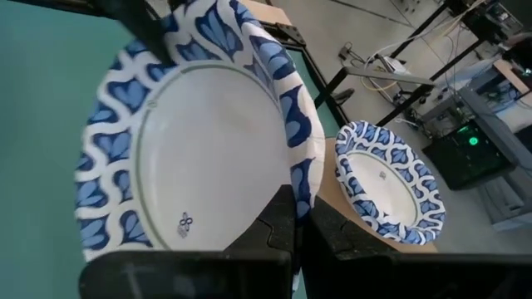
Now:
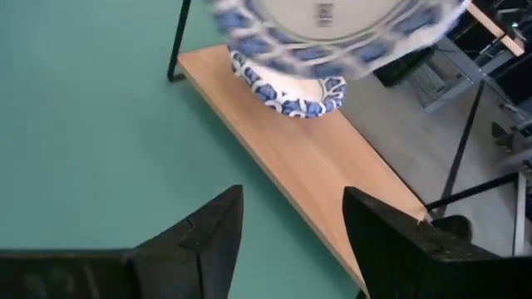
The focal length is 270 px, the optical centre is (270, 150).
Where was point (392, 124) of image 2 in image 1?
[453, 232]
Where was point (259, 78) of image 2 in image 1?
[363, 192]
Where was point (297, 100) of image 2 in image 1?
[397, 225]
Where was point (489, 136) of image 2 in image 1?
out of view
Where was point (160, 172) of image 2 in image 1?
hidden
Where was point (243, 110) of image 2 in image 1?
hidden
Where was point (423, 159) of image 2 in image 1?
hidden
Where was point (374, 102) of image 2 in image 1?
hidden
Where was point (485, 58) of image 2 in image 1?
out of view
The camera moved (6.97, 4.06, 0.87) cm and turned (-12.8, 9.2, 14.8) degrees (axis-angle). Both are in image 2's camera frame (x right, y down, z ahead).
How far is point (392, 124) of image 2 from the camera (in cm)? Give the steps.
Same point in image 1: (453, 232)
Lens distortion: small
Corrected for the turn = (453, 232) rotated by (12.8, -9.2, -14.8) degrees = (398, 127)
Parallax in x = 398 − 392 = 6 px, too small to triangulate
Depth by eye ≈ 242.3 cm
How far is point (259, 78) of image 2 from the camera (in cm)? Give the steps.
Same point in image 1: (363, 192)
Lens distortion: small
Corrected for the turn = (363, 192) rotated by (12.8, -9.2, -14.8) degrees = (317, 113)
Parallax in x = 317 − 259 = 58 px
Pixels from centre = 317 − 270 = 47 px
Depth = (focal length × move right − pixels from centre × move ahead) ÷ parallax = (270 × 6.97 − 47 × 0.87) ÷ 58 = (1881.9 − 40.89) ÷ 58 = 1841.01 ÷ 58 = 31.7 cm
